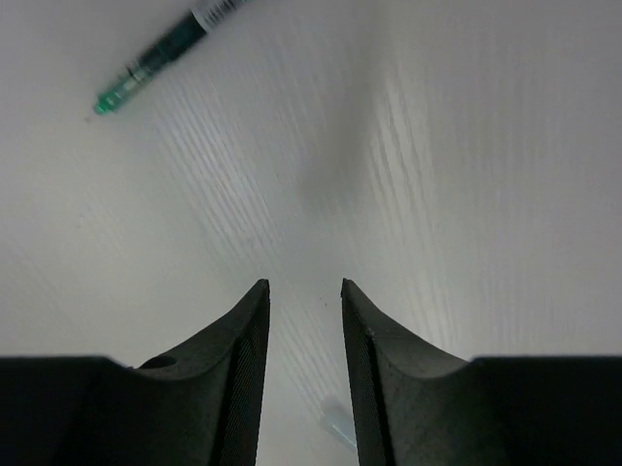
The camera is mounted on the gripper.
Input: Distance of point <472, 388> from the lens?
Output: approx. 1.5 in
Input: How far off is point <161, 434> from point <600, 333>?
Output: approx. 9.9 in
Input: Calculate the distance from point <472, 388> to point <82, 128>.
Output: approx. 7.1 in
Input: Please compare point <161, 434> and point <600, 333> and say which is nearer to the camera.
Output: point <161, 434>
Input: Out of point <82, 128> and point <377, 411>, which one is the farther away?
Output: point <82, 128>
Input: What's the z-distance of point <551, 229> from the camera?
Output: approx. 7.1 in
